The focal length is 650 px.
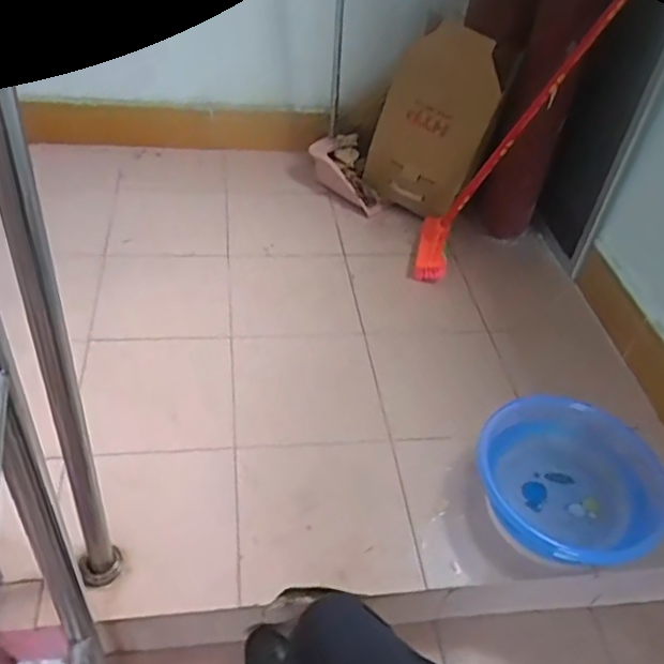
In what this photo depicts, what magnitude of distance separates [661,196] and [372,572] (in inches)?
33.84

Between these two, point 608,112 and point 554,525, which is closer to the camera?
point 554,525

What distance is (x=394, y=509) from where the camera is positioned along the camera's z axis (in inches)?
43.54

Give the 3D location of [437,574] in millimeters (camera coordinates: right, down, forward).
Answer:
(167, 385, 1024)

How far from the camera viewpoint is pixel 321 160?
1.667 metres

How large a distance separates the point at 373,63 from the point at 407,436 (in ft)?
3.283

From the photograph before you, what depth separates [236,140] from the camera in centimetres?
175.5

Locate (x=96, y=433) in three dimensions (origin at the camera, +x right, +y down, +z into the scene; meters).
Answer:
(-0.412, 0.177, 1.132)

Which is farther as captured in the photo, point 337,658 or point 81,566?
point 81,566

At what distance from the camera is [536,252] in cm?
160.3

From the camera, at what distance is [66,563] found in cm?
67.9

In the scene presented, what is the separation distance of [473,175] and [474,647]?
1.013 metres

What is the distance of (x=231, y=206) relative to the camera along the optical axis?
164.8 centimetres

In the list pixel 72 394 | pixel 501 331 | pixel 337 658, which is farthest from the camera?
pixel 501 331

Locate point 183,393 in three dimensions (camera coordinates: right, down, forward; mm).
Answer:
(-280, 116, 1219)

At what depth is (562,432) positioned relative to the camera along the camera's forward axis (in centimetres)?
113.3

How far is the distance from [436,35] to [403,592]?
1158mm

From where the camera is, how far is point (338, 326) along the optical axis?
139.9cm

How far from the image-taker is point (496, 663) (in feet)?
3.533

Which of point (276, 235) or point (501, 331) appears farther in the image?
point (276, 235)

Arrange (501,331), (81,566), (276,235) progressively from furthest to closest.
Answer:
1. (276,235)
2. (501,331)
3. (81,566)

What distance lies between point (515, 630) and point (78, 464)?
29.86 inches

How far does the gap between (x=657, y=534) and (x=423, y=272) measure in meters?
0.716
